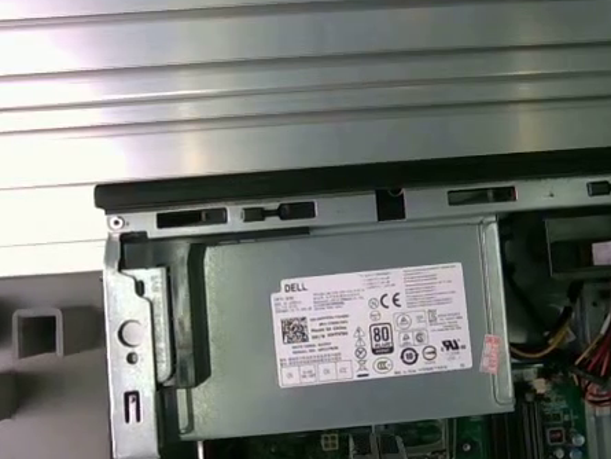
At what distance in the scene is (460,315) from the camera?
212 mm

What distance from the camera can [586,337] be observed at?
33.3cm

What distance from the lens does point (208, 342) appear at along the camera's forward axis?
8.41 inches

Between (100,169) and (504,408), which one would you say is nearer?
(504,408)

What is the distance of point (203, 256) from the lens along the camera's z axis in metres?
0.217

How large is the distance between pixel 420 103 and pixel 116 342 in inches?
10.59

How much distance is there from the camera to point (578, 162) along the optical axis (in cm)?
20.5

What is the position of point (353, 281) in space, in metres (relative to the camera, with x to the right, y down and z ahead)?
(0.019, 0.021, 0.214)

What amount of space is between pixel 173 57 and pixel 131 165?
0.270 ft

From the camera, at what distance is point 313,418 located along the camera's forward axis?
0.692 ft

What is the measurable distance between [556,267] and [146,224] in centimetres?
16.4

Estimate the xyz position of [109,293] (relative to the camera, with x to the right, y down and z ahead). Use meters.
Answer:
(-0.072, 0.024, 0.204)

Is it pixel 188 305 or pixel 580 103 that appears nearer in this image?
pixel 188 305

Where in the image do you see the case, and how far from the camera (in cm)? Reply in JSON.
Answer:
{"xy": [453, 182], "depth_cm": 20.7}

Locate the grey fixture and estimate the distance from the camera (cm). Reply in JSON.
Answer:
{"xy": [41, 325], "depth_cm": 35.0}

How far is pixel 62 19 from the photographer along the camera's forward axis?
399 mm

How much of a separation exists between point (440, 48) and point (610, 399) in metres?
0.262

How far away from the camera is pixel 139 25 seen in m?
0.396

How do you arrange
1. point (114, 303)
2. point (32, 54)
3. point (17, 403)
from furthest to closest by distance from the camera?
point (32, 54) → point (17, 403) → point (114, 303)
